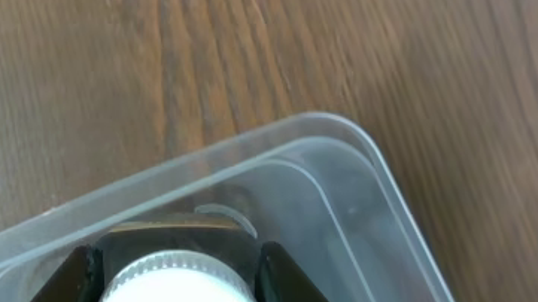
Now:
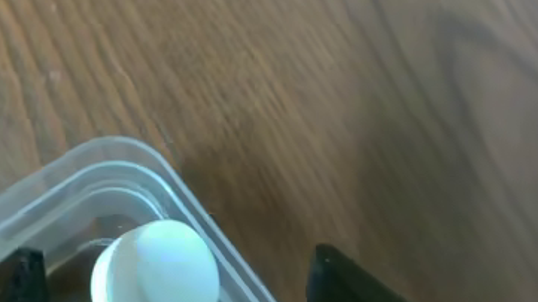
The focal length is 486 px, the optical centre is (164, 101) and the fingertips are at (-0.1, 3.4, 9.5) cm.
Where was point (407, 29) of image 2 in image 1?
out of view
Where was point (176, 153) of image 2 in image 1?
[292, 101]
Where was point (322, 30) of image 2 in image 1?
[459, 21]
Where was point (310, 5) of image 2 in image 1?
out of view
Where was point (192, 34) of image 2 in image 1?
out of view
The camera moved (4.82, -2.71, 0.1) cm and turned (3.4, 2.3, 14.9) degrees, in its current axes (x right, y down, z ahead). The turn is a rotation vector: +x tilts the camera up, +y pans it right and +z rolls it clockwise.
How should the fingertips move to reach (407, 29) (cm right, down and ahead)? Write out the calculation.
Match in image 1: out of view, so can't triangulate
Estimated depth ≈ 28.3 cm
Right of the camera = (x - centre x) × depth / focal length = (407 - 164) × 28.3 / 486 = 14.2 cm
Down from the camera = (y - centre y) × depth / focal length = (29 - 101) × 28.3 / 486 = -4.2 cm
From the fingertips = (right, down, depth) - fingertips = (14.2, -4.2, 28.3) - (-0.1, 3.4, 9.5) = (14.3, -7.6, 18.8) cm
Between the fingers? no
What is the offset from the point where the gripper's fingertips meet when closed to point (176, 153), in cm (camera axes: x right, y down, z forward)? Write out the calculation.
Match in image 1: (292, 101)
Lens distortion: small
With the camera's turn undone = (292, 101) rotated by (-3.4, -2.3, -14.9) degrees = (271, 99)
Shift in x = 271 - 176 = 95 px
Pixels from centre = 271 - 164 = 107 px
Depth = (focal length × move right - pixels from centre × move ahead) / shift = (486 × 4.82 - 107 × 0.1) / 95 = (2342.52 - 10.7) / 95 = 2331.82 / 95 = 24.5 cm
Right of the camera = (x - centre x) × depth / focal length = (176 - 164) × 24.5 / 486 = 0.6 cm
Down from the camera = (y - centre y) × depth / focal length = (153 - 101) × 24.5 / 486 = 2.6 cm
From the fingertips = (right, down, depth) - fingertips = (0.6, 2.6, 24.5) - (-0.1, 3.4, 9.5) = (0.7, -0.8, 15.0) cm
Between the fingers? no
